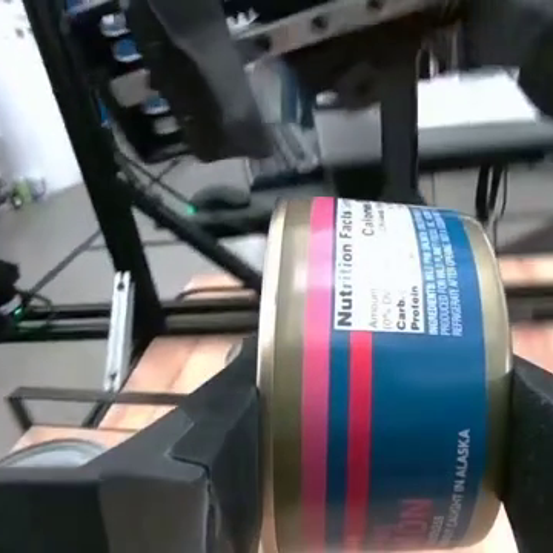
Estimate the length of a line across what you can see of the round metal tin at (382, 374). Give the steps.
Physical size ≈ 4.4 cm
Opposite edges: (257, 374), (509, 374)
Size in the image = 509 − 257 = 252 px
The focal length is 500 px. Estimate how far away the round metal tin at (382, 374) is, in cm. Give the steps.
Distance = focal length × physical size ÷ size in the image = 500 × 4.4 ÷ 252 = 8.7 cm
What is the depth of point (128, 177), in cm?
59.9
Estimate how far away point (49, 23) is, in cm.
50.5
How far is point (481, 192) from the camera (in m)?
1.38
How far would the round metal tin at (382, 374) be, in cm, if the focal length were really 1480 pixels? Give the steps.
Distance = focal length × physical size ÷ size in the image = 1480 × 4.4 ÷ 252 = 25.8 cm
